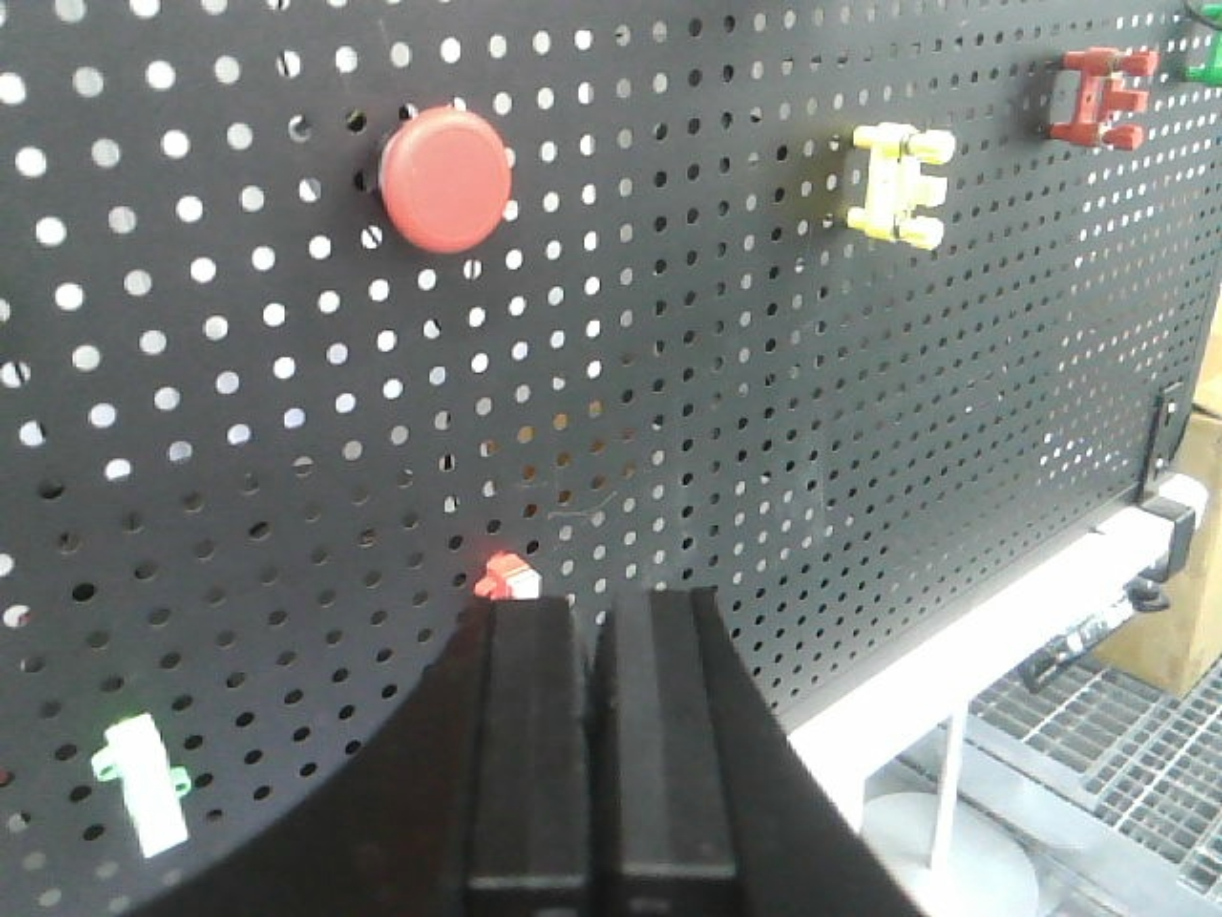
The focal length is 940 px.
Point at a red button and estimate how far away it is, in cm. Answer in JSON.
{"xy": [443, 180], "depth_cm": 25.2}
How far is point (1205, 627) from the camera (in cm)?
133.4
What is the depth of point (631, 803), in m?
0.074
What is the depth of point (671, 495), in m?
0.385
